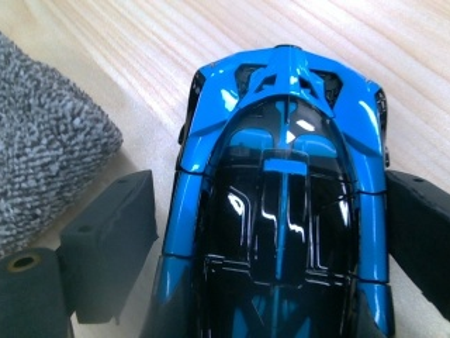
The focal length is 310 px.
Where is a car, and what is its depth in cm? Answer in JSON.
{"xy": [273, 271], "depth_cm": 6.9}
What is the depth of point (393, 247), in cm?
8.3
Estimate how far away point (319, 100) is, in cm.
8.9
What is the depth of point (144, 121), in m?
0.128
